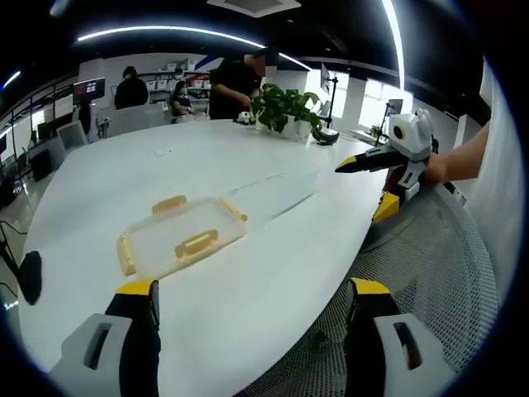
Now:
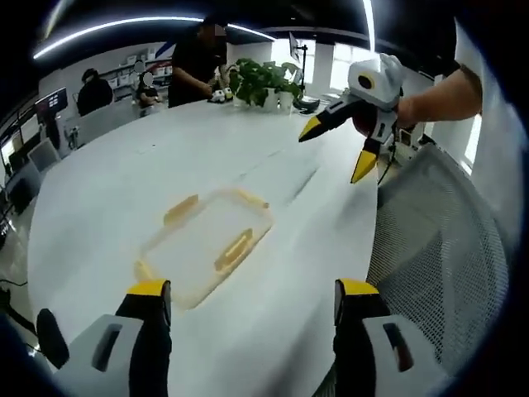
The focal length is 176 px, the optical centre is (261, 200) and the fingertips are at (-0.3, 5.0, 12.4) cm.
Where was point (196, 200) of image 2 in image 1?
[183, 200]
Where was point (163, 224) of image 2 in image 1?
[151, 213]
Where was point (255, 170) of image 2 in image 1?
[250, 188]
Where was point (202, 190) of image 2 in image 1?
[196, 195]
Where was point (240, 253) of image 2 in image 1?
[202, 249]
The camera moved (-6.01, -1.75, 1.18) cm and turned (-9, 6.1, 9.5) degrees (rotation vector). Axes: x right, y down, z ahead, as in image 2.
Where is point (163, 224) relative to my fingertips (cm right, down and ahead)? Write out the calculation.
Match in image 1: (151, 213)
Lens distortion: too large to triangulate
Depth ≈ 22.2 cm
Right of the camera ≈ -14.1 cm
Down from the camera ≈ 3.4 cm
Offset = (right, down, depth) - fingertips = (-14.1, 3.4, 22.2) - (-0.3, 5.0, 12.4) = (-13.8, -1.6, 9.8) cm
Would closing now pinch that exact spot? no
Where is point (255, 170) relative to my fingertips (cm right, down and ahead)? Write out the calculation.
Match in image 1: (250, 188)
Lens distortion: small
With the camera's turn undone = (250, 188) rotated by (9, -6.1, -9.5) degrees = (226, 163)
Parallax in x = 226 - 255 = -29 px
Pixels from centre = 226 - 261 = -35 px
Depth = (focal length * move right - pixels from centre * move ahead) / parallax = (176 * (-6.01) - (-35) * 1.18) / (-29) = (-1057.76 - (-41.3)) / (-29) = -1016.46 / (-29) = 35.1 cm
Right of the camera = (x - centre x) * depth / focal length = (255 - 261) * 35.1 / 176 = -1.2 cm
Down from the camera = (y - centre y) * depth / focal length = (170 - 200) * 35.1 / 176 = -6.0 cm
Offset = (right, down, depth) - fingertips = (-1.2, -6.0, 35.1) - (-0.3, 5.0, 12.4) = (-0.9, -11.0, 22.7) cm
Would closing now pinch that exact spot? no
